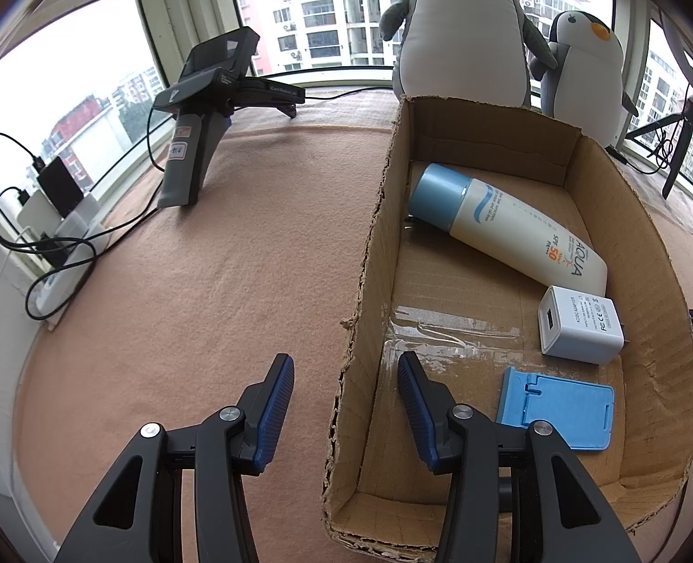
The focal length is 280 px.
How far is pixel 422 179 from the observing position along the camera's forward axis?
0.154m

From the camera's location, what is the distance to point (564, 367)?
11.0 cm

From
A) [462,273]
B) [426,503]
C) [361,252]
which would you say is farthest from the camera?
[361,252]

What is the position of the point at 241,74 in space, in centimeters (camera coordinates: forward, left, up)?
(21.0, 10.5, 20.9)

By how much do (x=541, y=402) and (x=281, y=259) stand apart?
0.171 m

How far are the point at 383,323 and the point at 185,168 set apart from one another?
0.217 m

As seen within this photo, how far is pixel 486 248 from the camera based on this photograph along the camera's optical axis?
0.474 ft

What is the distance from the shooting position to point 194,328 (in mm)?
156

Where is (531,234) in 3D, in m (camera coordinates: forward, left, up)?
(0.131, -0.104, 0.027)

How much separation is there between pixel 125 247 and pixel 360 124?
28.6cm

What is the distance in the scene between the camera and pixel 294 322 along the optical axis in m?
0.151

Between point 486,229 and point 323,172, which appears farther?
point 323,172

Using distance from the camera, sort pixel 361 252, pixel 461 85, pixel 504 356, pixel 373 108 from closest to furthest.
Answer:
pixel 504 356 → pixel 361 252 → pixel 461 85 → pixel 373 108

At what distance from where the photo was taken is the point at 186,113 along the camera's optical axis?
197 millimetres

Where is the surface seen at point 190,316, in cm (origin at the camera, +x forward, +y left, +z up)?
(16.1, 10.1, -2.2)

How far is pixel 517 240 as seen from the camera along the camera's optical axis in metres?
0.132

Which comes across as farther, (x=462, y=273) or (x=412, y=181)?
(x=412, y=181)

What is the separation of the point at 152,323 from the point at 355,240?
0.154m

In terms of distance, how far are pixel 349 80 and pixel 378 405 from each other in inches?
17.82

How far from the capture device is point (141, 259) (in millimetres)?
200

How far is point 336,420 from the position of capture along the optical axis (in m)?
0.064

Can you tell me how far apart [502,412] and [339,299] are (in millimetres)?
105

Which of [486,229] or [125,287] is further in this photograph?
[125,287]
